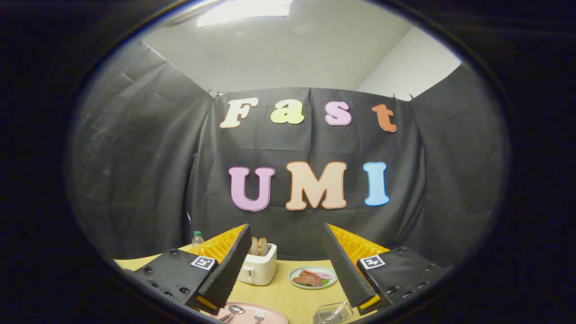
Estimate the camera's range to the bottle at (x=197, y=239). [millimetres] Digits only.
416

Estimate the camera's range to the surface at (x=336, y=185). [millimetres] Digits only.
799

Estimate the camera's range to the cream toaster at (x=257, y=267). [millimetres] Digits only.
368

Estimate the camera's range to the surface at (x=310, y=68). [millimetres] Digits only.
1947

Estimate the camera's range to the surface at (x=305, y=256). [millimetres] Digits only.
709

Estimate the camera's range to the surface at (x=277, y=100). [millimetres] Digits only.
979

